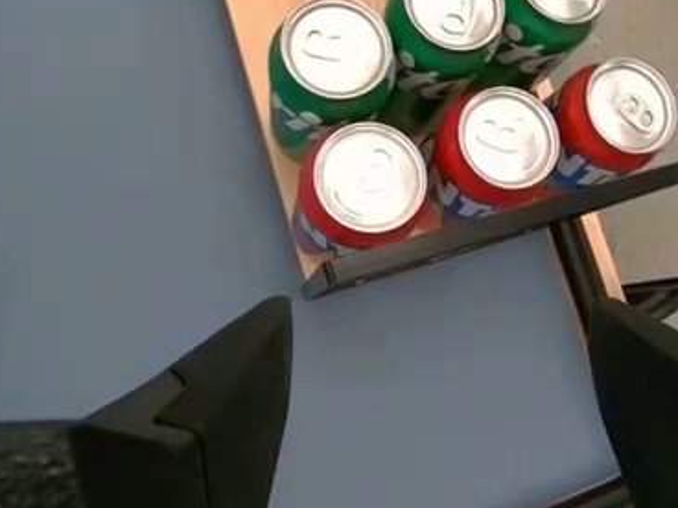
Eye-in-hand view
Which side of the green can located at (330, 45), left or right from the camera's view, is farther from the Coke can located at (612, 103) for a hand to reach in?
Left.
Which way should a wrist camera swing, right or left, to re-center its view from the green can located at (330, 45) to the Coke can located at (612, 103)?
Right.
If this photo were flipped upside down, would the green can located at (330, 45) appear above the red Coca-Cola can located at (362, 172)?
No.
